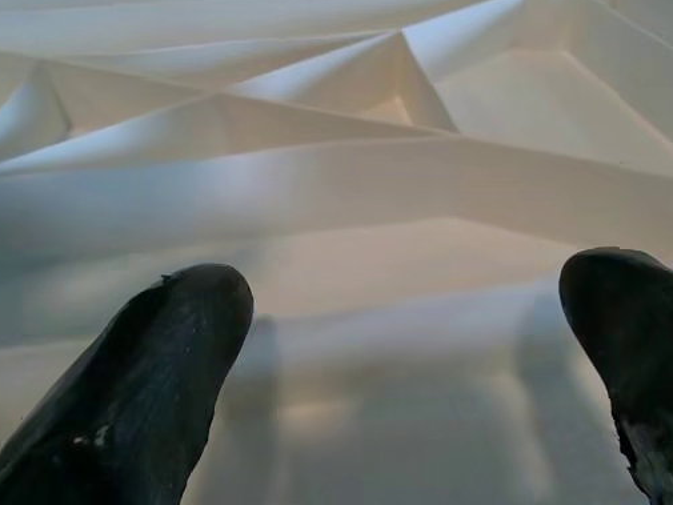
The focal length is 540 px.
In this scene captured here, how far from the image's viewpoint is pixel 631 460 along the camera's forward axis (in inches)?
3.19

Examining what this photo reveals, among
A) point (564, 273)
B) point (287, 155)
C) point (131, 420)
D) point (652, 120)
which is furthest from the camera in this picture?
point (652, 120)

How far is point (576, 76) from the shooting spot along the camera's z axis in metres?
0.251

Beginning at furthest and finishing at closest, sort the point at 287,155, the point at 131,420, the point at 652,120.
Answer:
the point at 652,120
the point at 287,155
the point at 131,420

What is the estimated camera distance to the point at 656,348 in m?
0.073

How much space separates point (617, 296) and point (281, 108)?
0.119m

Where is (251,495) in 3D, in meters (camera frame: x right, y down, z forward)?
(-0.018, 0.052, 0.119)

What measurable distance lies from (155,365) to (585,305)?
0.072 metres

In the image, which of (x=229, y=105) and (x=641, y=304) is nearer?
(x=641, y=304)

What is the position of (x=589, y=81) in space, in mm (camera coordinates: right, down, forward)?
(122, -82, 247)

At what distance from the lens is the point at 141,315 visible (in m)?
0.076

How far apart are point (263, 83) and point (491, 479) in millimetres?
146

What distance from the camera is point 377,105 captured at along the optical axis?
22.4 cm

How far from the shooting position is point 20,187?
0.509 feet

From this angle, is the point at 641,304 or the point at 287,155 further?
the point at 287,155

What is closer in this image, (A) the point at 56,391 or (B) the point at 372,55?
(A) the point at 56,391

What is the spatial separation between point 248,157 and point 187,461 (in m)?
0.095

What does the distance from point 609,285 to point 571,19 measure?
8.70 inches

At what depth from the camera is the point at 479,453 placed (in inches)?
4.82

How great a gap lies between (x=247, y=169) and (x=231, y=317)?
2.71 inches

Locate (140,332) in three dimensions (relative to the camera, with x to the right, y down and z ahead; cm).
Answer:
(-2.6, 1.0, 7.3)

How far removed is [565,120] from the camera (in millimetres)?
221

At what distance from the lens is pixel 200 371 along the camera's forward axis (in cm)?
8.2
